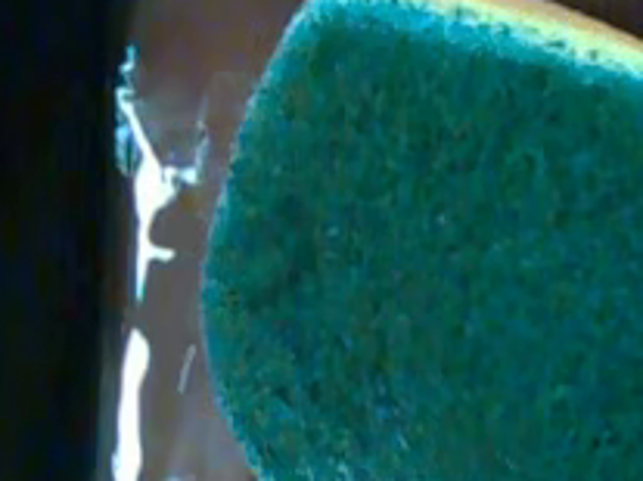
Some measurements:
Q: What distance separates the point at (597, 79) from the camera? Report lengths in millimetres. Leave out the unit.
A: 78
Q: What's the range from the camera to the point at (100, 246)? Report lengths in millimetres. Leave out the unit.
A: 134
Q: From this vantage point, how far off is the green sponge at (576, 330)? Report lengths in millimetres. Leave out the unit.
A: 82
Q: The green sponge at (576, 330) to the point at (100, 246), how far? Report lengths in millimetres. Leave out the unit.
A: 71
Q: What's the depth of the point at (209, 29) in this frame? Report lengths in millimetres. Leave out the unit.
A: 128
